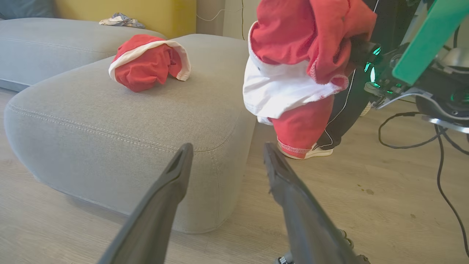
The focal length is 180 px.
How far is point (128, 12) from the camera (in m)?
1.111
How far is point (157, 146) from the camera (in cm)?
31.8
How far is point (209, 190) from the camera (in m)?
0.341
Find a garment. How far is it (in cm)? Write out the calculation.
Location: (150, 57)
Edge pixels: (109, 70), (185, 51)
Size in pixels = √((185 − 109)² + (70 − 51)²) = 78 px
Actual size ≈ 16.7 cm
Depth = focal length × actual size ÷ size in pixels = 180 × 16.7 ÷ 78 = 38.5 cm
